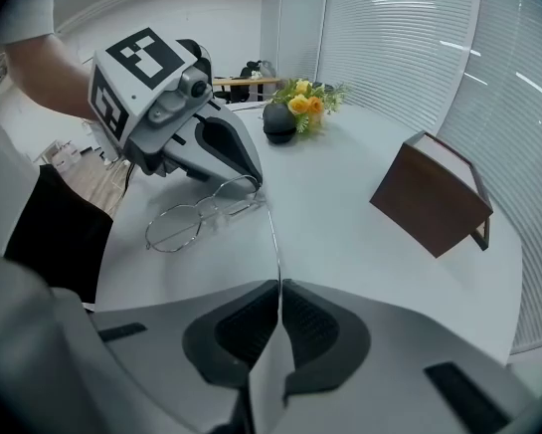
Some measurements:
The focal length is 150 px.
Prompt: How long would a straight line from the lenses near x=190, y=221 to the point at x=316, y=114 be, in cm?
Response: 33.3

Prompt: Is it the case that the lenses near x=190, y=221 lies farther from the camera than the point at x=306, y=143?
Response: No.

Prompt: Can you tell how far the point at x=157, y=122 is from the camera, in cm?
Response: 9.4

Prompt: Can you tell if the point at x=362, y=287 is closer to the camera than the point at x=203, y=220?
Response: Yes.

